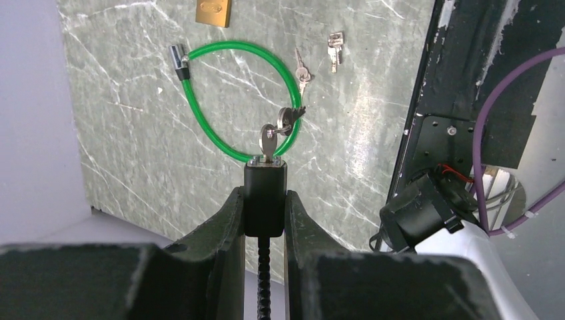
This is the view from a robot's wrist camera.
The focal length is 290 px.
Question: From this vantage point, how far off is the spot at pixel [455, 59], in centimetres?
Answer: 34.3 centimeters

Question: does the spot at pixel [468, 17] exceed 80 centimeters in distance from the camera
Answer: No

Question: Which of these is closer to the viewer: the spot at pixel [510, 84] or the spot at pixel [110, 91]?
Answer: The spot at pixel [510, 84]

Question: Does the spot at pixel [56, 168] appear closer to the camera than the spot at pixel [477, 263] in this picture?
Answer: No

Question: If you measured straight from the spot at pixel [477, 263] to the spot at pixel [110, 91] with a ruler, what would you get, in centimetres?
Answer: 66.9 centimeters

